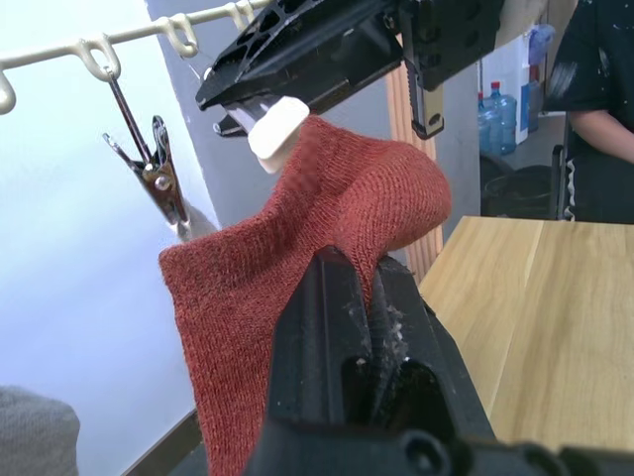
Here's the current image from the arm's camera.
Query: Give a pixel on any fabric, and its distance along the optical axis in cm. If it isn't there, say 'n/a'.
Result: 296,248, 10.4 cm
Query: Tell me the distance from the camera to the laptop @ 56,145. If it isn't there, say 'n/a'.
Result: n/a
